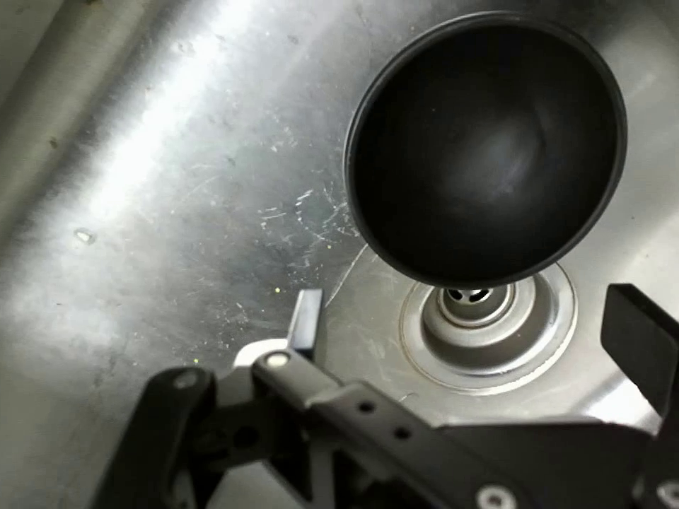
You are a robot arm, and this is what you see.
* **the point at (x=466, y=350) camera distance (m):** 0.366
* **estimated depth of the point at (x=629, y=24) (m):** 0.249
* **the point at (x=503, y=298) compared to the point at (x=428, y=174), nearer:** point at (x=428, y=174)
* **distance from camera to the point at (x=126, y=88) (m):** 0.254
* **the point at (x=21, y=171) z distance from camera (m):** 0.264
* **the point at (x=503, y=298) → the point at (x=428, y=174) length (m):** 0.130
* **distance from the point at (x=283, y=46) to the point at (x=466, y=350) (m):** 0.237
